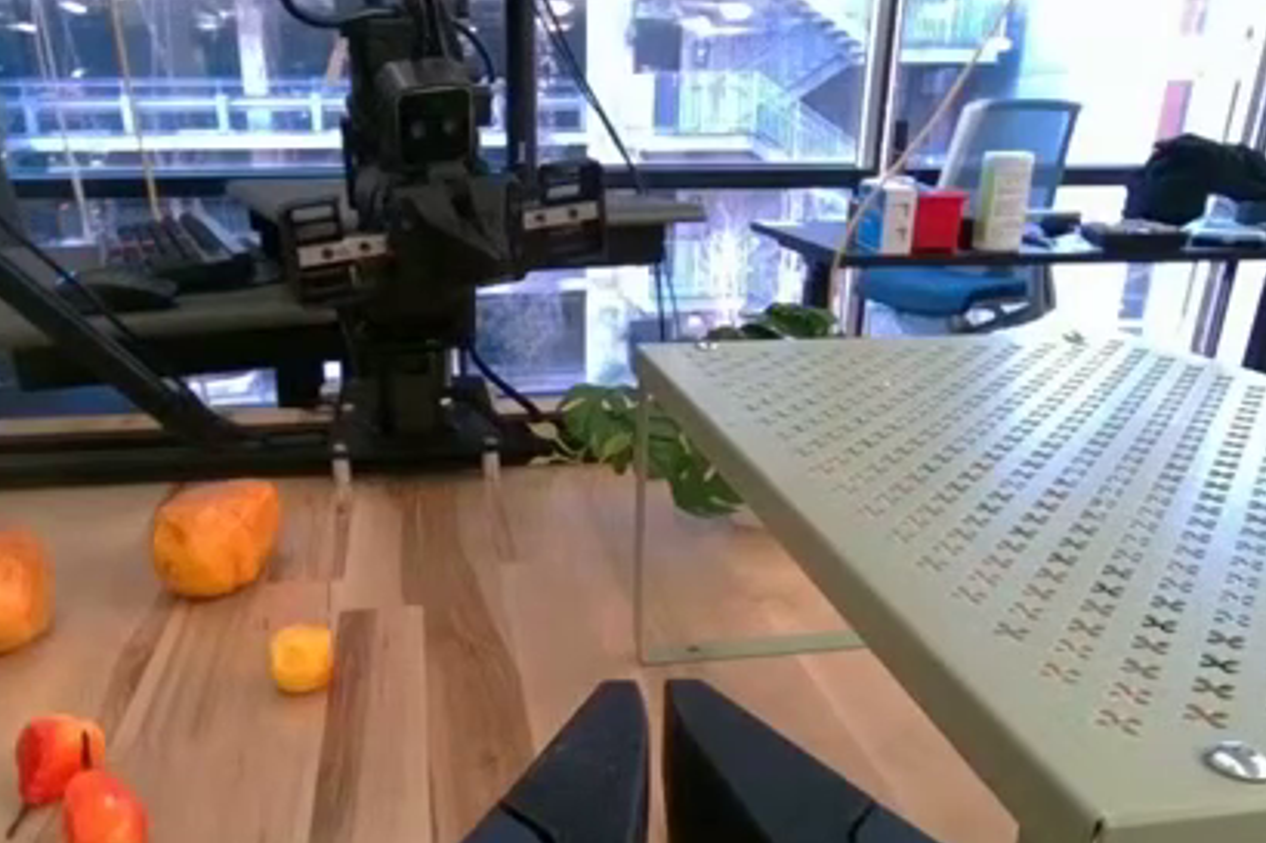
- object width the fruit at (217, 523): 6.7 cm
- measured depth of the fruit at (217, 523): 53.4 cm
